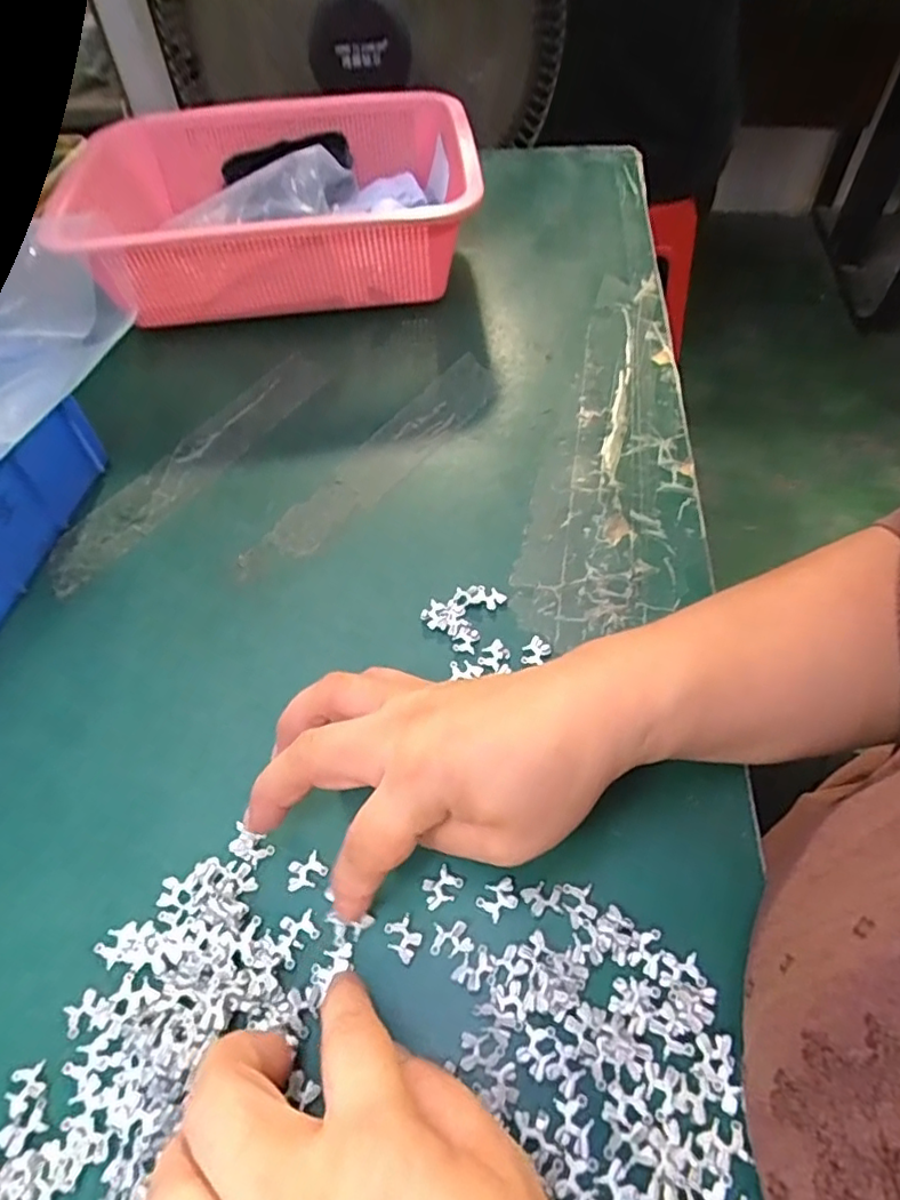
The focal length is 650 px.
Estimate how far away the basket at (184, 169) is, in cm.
50.6
